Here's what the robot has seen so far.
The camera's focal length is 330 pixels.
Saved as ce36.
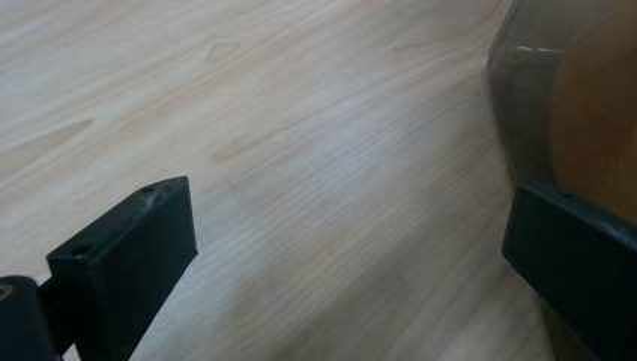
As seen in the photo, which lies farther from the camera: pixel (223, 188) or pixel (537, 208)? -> pixel (223, 188)
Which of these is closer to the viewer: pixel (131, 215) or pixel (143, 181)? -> pixel (131, 215)
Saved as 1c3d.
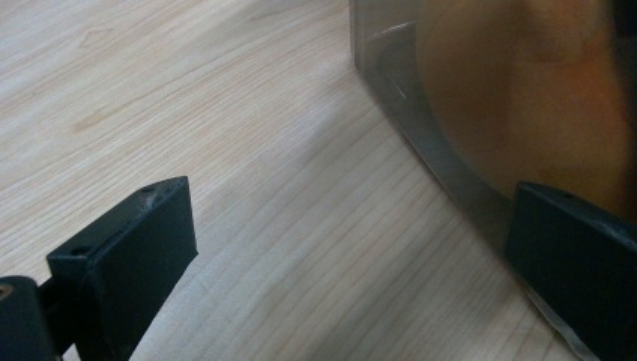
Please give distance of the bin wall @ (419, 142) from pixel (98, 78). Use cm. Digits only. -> 18.0
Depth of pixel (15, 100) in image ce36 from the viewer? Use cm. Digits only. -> 15.8
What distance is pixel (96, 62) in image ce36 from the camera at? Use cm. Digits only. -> 17.1
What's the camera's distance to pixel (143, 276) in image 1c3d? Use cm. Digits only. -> 6.9
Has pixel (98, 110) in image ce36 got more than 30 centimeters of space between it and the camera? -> No
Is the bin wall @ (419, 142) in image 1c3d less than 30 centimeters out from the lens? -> Yes
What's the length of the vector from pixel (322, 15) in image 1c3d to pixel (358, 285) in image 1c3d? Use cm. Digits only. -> 16.3
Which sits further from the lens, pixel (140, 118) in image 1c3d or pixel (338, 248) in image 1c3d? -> pixel (140, 118) in image 1c3d
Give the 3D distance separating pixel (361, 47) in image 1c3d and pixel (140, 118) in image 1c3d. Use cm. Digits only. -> 12.3
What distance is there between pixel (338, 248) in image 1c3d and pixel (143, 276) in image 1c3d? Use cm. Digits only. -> 8.3
